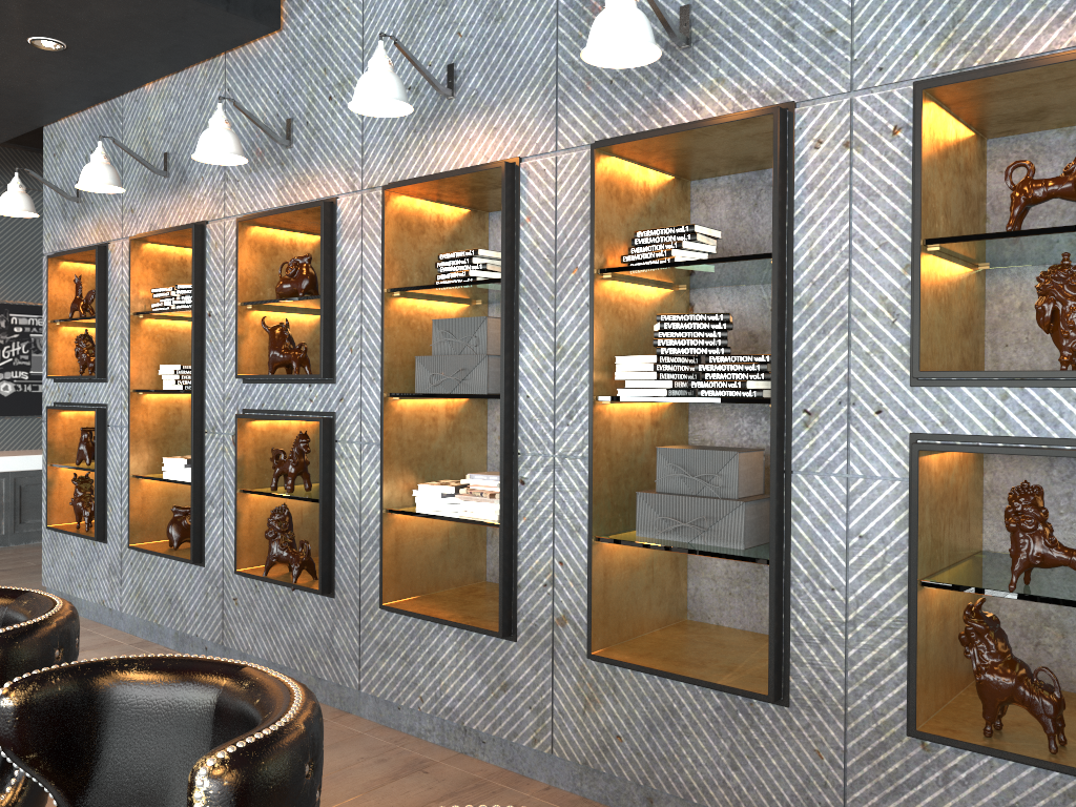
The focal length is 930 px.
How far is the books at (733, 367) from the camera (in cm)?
313.2
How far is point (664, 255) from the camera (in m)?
3.271
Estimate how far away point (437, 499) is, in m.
3.972
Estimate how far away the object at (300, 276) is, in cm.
453.3
